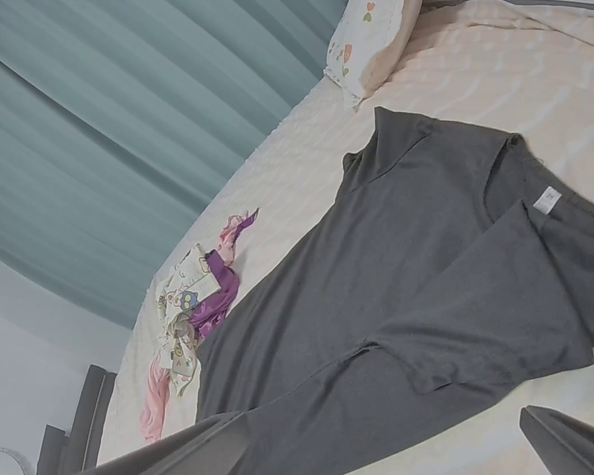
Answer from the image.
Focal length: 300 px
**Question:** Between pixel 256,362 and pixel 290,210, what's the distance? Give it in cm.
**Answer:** 30.9 centimeters

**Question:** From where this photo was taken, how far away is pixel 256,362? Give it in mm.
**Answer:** 386 millimeters

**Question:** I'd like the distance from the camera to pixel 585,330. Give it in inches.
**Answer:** 4.4 inches

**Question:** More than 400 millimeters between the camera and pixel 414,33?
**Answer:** Yes

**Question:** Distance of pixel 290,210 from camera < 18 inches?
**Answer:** No

